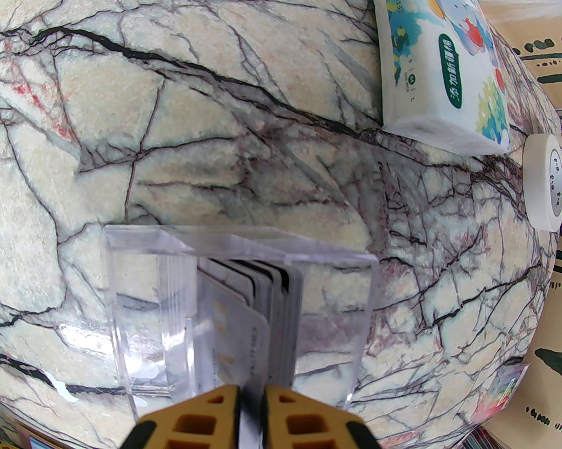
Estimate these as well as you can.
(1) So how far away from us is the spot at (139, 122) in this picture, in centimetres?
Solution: The depth is 13.8 cm.
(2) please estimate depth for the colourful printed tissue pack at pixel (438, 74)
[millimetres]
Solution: Depth: 111 mm.
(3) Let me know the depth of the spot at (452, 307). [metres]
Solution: Around 0.199 m.
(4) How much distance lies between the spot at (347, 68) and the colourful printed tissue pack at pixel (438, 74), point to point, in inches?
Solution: It's about 2.4 in.
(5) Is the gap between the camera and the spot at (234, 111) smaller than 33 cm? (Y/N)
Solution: Y.
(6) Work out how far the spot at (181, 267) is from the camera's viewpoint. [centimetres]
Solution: Estimated at 14.4 cm.
